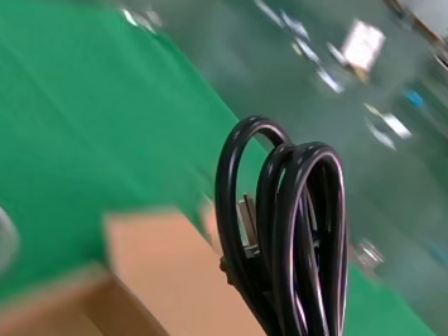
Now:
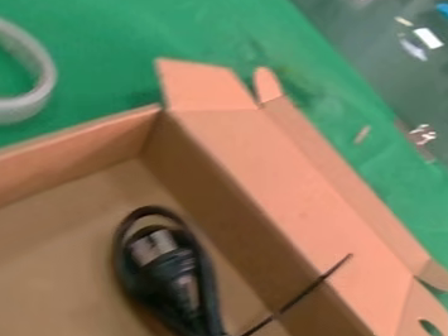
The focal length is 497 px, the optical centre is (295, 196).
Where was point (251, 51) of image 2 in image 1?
[202, 179]
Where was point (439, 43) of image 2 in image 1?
[407, 130]
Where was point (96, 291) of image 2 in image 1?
out of view
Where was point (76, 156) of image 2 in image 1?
[24, 321]
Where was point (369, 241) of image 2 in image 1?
out of view
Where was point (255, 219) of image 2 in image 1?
out of view
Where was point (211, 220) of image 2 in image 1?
out of view
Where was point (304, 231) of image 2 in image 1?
out of view
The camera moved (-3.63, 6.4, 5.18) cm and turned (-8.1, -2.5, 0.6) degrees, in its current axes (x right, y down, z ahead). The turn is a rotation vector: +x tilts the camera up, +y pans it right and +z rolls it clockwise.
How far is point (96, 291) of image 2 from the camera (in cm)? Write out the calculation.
Same point in image 1: out of view, so can't triangulate
Depth ≈ 29.2 cm
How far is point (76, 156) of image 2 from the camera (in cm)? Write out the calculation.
Same point in image 1: (24, 321)
Lens distortion: small
Without the rotation = (24, 321) rotated by (8.1, 2.5, -0.6) degrees = (59, 249)
Disparity in y = 249 − 156 = 93 px
Pixels from centre = 249 − 196 = 53 px
Depth = (focal length × move down − pixels from centre × move ahead) ÷ disparity = (497 × 6.4 − 53 × 5.18) ÷ 93 = (3180.8 − 274.54) ÷ 93 = 2906.26 ÷ 93 = 31.3 cm
